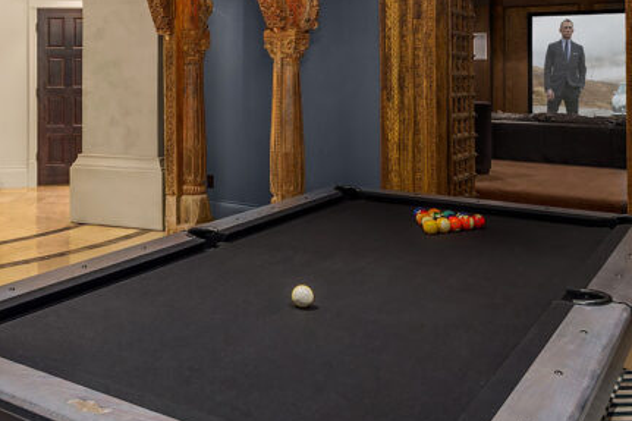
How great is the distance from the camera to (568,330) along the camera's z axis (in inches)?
75.4

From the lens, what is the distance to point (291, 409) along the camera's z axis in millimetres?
1476

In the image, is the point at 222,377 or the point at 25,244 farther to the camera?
the point at 25,244

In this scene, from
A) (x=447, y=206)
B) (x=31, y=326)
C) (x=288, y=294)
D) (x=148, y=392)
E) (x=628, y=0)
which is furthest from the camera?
(x=628, y=0)

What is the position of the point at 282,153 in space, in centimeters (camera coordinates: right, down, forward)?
(-26, -42, 557)

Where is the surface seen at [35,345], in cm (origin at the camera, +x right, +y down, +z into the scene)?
(-65, 31, 171)

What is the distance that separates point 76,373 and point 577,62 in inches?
600

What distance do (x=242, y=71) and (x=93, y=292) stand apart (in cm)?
459

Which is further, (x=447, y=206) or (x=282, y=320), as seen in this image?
(x=447, y=206)

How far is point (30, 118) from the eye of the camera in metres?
8.97

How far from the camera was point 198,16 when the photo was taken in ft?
20.5

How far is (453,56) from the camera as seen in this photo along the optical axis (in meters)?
5.93

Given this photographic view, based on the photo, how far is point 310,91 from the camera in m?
6.26

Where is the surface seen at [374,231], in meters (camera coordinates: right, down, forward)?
(0.23, 0.08, 3.26)

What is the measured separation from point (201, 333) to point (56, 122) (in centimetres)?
786

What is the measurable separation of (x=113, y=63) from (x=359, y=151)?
2344mm

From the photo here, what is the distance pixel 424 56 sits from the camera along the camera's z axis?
5.75 metres

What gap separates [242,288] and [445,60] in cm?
392

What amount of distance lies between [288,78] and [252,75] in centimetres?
105

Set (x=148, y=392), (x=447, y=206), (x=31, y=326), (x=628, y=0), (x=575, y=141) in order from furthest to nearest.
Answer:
(x=575, y=141)
(x=628, y=0)
(x=447, y=206)
(x=31, y=326)
(x=148, y=392)

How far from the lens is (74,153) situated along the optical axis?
9.15m

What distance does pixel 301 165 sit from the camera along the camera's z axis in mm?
5610

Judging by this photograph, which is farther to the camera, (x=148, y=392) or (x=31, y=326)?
(x=31, y=326)
